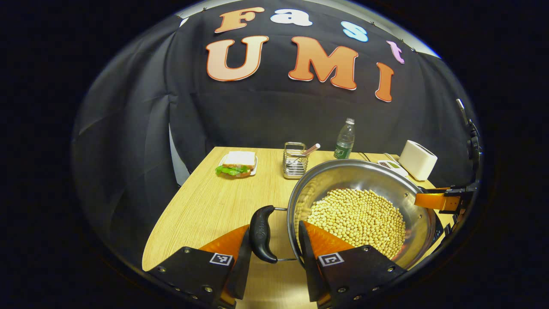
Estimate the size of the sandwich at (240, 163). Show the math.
True size ≈ 10.9 cm
Edges: (222, 163), (255, 163)
Apparent size = 255 − 222 = 33 px
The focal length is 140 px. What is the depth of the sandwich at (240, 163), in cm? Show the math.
Distance from the camera = focal length × true size ÷ apparent size = 140 × 10.9 ÷ 33 = 46.2 cm
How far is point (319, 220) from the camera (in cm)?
19.4
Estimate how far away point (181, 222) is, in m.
0.24
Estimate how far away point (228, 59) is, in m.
0.48
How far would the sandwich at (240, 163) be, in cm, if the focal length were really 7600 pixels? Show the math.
Distance from the camera = focal length × true size ÷ apparent size = 7600 × 10.9 ÷ 33 = 2510.3 cm
